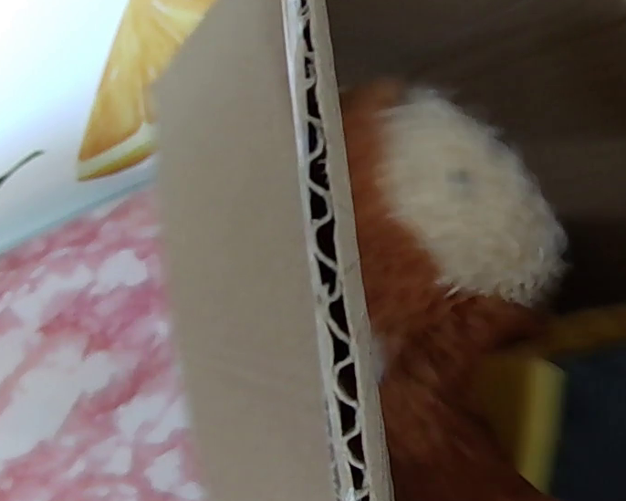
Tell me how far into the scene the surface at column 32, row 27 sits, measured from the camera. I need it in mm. approx. 426 millimetres
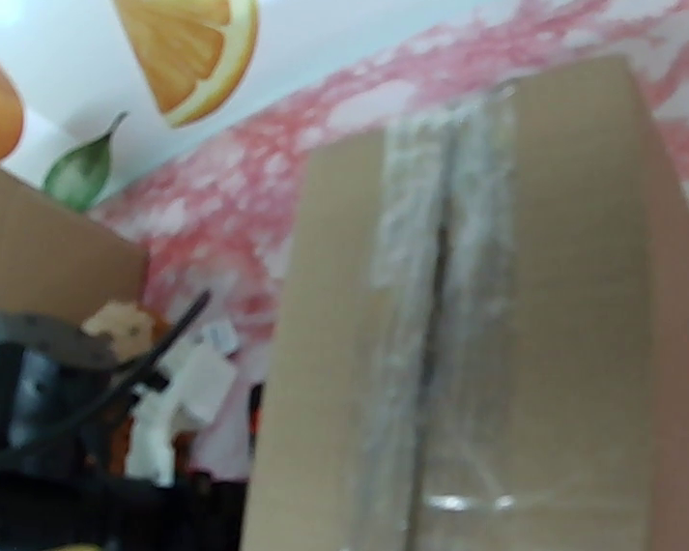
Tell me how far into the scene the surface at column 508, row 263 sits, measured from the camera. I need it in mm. approx. 179 millimetres
